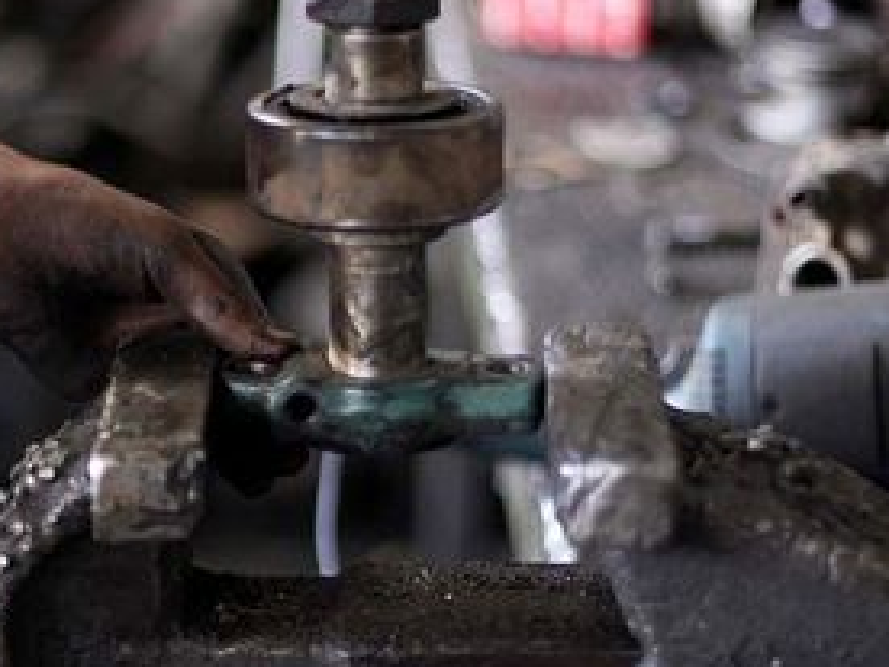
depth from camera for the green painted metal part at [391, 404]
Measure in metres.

1.27 m

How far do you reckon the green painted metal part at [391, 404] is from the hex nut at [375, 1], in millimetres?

143 mm

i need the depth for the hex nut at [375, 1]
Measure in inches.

48 in

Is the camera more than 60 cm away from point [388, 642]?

yes

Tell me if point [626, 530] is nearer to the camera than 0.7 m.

no

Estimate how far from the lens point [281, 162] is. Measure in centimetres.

124 cm

